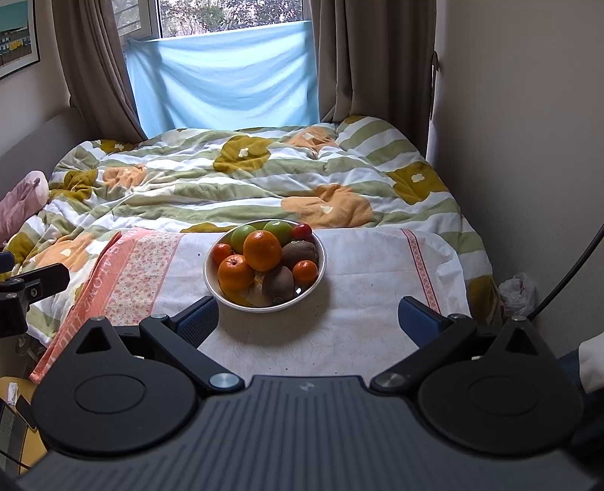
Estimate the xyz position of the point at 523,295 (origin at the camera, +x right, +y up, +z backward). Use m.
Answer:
(0.675, -0.197, -0.660)

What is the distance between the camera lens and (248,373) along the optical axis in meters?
0.335

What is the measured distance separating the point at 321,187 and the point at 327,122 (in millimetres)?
607

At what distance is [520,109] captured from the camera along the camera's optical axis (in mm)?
659

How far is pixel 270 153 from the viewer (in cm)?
106.1

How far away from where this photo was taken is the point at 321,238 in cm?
53.0

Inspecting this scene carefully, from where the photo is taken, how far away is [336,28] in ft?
3.354

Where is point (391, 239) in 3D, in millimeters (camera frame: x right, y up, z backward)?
(162, -14, -515)

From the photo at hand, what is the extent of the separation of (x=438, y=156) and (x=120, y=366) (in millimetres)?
1547

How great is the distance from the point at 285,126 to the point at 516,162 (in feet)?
3.727

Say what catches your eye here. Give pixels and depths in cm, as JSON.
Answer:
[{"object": "cloth", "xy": [359, 272], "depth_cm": 46.3}, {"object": "white bowl", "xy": [264, 302], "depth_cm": 41.6}]

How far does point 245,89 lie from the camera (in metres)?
1.468

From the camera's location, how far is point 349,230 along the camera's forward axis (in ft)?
1.793

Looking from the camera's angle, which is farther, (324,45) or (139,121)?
(139,121)

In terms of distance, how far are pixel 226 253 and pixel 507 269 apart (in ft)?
3.072

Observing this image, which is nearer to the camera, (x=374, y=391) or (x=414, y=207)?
(x=374, y=391)

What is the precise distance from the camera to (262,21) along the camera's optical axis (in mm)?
1231

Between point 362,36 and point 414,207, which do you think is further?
point 362,36
